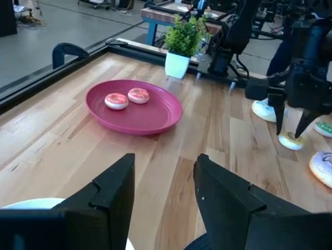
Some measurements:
How far does the camera sit from the yellow donut located at [290, 142], in inches? -> 19.0
Could you check if pixel [240, 118] is closer to the camera than 41 in? (yes/no) -> yes
distance camera pixel [36, 23]
In inches, please. -> 157.7
What's the depth of pixel [50, 73] in this frame, in inches? -> 20.2
distance the yellow donut located at [290, 142] and pixel [240, 118]
In inches, please. -> 4.5
Give me the depth of pixel [205, 168]. In inches, please. -> 3.6
Report the depth value at pixel [307, 88]. In inches, please. -> 15.4
Is pixel [229, 90] nearer to the camera than pixel [330, 83], or the other way round? -> pixel [330, 83]
